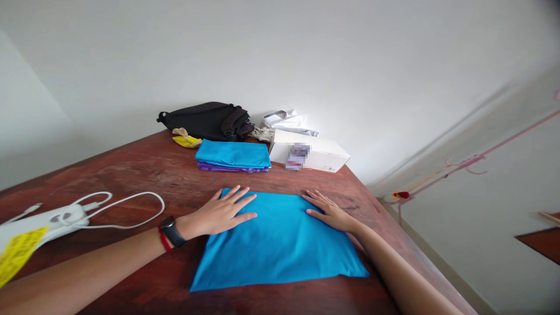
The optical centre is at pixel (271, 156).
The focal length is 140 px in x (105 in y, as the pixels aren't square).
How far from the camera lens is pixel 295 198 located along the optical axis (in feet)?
1.41

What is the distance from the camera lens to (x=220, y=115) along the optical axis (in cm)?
71.5

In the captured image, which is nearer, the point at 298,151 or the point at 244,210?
the point at 244,210

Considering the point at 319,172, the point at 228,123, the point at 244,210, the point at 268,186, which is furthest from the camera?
the point at 228,123

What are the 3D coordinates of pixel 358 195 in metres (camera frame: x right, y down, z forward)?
(0.345, 0.206, 0.534)

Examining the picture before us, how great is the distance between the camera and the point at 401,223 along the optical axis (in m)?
1.29

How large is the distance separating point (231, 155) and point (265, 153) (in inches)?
5.06

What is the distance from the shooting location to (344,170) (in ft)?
2.32

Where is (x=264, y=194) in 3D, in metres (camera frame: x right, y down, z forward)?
(-0.022, 0.159, 0.414)

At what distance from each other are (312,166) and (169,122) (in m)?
0.72

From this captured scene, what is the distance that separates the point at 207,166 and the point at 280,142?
303 mm

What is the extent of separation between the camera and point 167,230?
0.23m

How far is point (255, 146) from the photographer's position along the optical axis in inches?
22.26

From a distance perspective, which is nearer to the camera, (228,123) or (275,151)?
(275,151)

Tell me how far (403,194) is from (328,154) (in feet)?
4.08

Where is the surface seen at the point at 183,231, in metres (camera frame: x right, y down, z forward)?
(-0.155, 0.177, 0.240)

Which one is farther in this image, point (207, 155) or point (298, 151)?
point (298, 151)

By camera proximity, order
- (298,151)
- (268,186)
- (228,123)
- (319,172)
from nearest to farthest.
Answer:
(268,186) → (298,151) → (319,172) → (228,123)

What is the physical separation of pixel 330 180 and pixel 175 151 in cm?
66.5

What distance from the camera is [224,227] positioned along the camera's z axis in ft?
0.94

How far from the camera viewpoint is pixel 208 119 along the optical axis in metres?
0.68

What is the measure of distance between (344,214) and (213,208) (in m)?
0.33

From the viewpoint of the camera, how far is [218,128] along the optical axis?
0.67 metres
